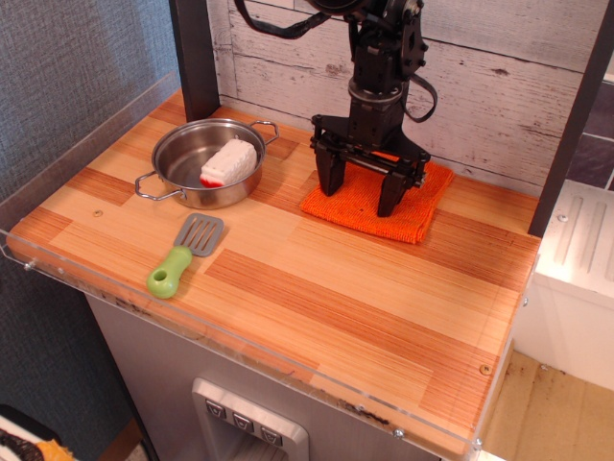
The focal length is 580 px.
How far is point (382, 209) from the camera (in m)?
0.485
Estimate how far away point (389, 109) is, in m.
0.436
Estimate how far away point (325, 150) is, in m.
0.478
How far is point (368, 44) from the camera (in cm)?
40.8
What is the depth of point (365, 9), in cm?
31.8
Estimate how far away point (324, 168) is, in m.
0.491
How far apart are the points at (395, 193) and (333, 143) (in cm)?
6.8
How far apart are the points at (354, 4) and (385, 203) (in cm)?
19.4
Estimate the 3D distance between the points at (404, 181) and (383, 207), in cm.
3.4
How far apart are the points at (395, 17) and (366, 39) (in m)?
0.052
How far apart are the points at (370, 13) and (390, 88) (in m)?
0.082
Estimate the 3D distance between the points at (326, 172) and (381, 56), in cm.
12.1
